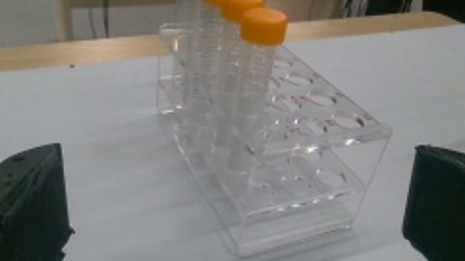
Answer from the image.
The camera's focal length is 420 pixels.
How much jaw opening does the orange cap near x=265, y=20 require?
Approximately 2.0 centimeters.
